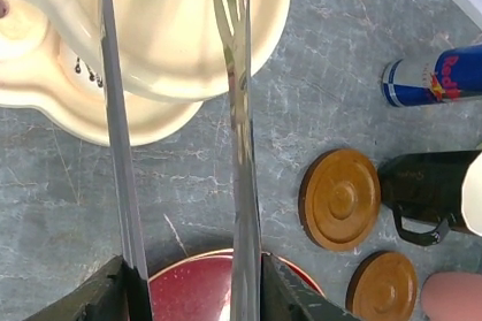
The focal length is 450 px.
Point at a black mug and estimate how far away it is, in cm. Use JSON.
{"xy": [460, 191], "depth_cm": 40.8}
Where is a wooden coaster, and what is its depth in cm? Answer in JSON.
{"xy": [339, 185], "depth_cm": 47.8}
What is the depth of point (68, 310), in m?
0.097
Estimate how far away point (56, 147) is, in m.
0.345
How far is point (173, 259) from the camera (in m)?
0.402
